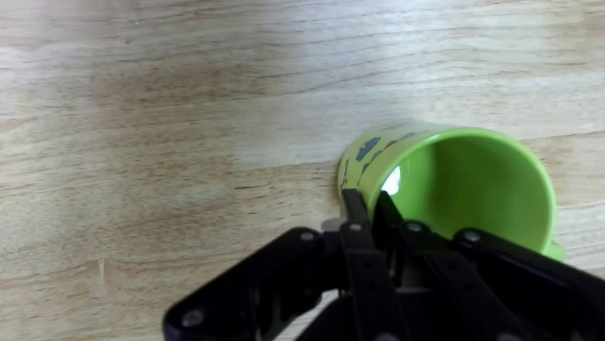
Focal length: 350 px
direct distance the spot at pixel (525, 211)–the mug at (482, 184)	33 millimetres
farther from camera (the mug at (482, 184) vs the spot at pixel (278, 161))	The spot at pixel (278, 161)
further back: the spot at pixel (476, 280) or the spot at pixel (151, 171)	The spot at pixel (151, 171)
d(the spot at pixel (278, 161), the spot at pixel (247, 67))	70 millimetres
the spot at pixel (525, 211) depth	169 millimetres
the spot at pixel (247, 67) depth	247 millimetres
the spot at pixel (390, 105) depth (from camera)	253 millimetres
